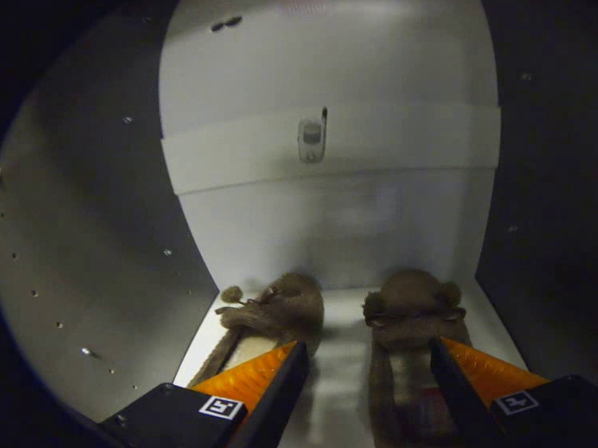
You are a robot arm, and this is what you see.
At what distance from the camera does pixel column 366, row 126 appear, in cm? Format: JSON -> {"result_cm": 20.1}
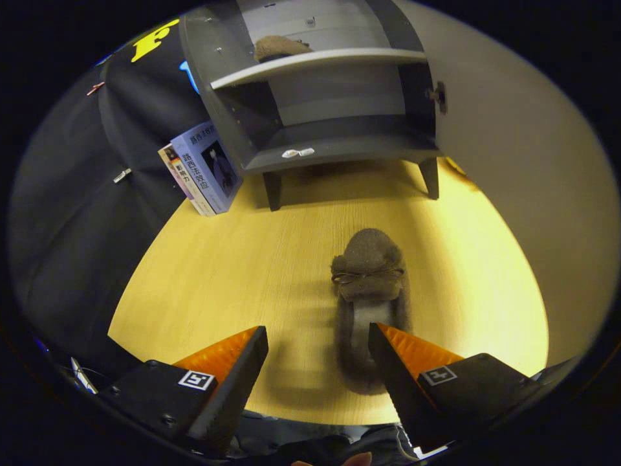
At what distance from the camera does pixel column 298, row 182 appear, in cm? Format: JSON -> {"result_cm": 52.4}
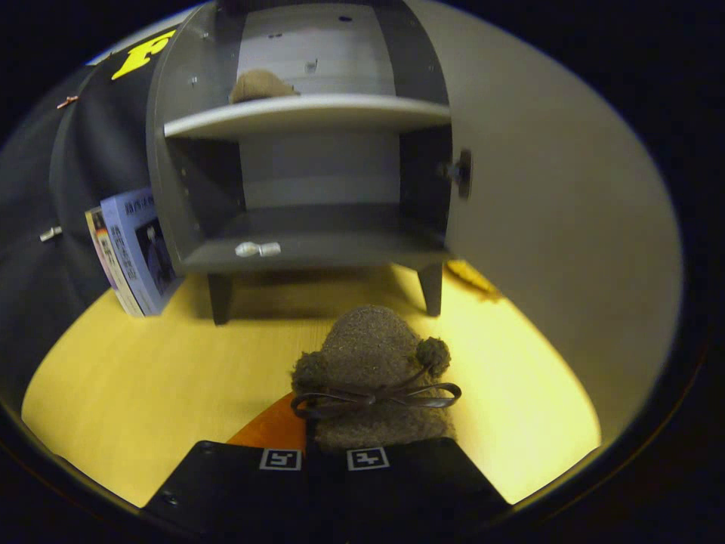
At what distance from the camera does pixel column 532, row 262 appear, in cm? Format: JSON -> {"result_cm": 15.6}
